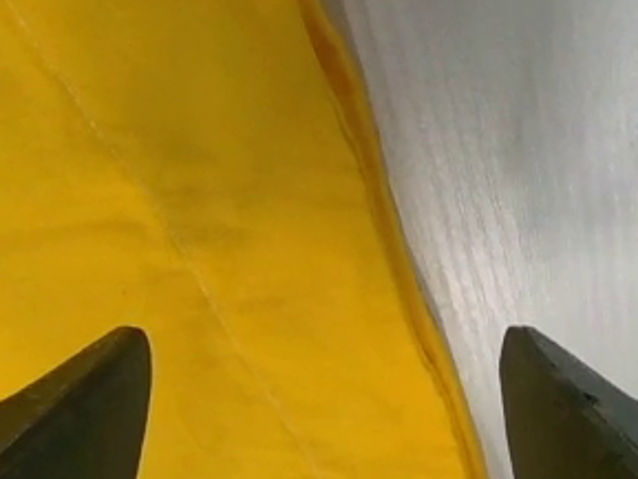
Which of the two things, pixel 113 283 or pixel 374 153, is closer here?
pixel 374 153

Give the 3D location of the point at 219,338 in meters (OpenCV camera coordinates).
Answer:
(-0.021, 0.021, 0.188)

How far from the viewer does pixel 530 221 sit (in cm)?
15.6

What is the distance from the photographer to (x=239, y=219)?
0.161 metres

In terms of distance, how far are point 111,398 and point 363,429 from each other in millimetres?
98

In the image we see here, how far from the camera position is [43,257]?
0.574ft

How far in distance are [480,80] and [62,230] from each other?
85 millimetres

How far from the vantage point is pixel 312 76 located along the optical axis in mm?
134

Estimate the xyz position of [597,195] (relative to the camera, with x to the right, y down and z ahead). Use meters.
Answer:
(0.049, -0.008, 0.150)

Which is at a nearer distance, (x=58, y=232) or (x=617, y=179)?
(x=617, y=179)

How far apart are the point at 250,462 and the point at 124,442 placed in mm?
101

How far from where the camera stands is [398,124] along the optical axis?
5.64 inches

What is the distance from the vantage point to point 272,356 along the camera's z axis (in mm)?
191

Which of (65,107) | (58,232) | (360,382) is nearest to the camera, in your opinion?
(65,107)

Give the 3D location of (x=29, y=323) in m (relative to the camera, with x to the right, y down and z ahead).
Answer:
(-0.064, 0.018, 0.192)

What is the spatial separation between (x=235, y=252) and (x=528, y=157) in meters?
0.059

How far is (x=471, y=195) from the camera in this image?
15.3 centimetres

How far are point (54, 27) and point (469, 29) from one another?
2.50 inches

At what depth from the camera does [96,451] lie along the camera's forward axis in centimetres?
11.6

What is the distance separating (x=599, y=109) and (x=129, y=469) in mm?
93

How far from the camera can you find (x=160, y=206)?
160 millimetres

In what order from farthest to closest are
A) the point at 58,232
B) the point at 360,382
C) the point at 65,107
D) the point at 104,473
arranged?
the point at 360,382 > the point at 58,232 > the point at 65,107 > the point at 104,473

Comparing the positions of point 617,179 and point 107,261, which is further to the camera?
point 107,261
